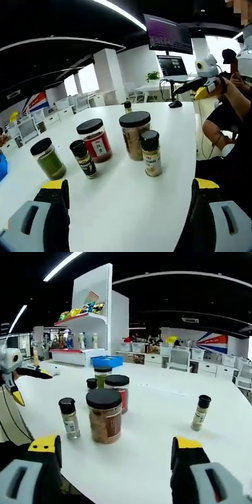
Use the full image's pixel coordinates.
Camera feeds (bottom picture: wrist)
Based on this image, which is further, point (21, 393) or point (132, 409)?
point (21, 393)

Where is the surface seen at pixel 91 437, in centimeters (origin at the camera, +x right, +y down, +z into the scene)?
(-9.1, 16.2, 29.5)

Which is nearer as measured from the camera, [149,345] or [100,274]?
[100,274]

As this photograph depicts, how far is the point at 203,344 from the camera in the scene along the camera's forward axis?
21.396 feet

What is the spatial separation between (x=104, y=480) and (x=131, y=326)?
7451 millimetres

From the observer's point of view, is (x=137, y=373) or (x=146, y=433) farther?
(x=137, y=373)

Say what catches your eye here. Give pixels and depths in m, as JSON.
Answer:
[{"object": "lone shaker", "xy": [201, 412], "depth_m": 0.304}]

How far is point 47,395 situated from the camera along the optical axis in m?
0.513

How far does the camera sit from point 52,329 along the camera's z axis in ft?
17.077

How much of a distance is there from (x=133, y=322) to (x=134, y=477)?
7320 mm

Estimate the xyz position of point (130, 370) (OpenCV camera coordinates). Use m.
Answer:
(0.037, -0.062, 1.042)

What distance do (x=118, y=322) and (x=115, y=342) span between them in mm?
602

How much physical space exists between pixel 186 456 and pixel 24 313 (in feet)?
20.526

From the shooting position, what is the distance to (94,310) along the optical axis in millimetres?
1159

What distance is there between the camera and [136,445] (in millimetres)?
278

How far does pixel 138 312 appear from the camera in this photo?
4970 mm

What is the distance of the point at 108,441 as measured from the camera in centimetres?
27.9

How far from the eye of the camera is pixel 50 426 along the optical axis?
1.005ft
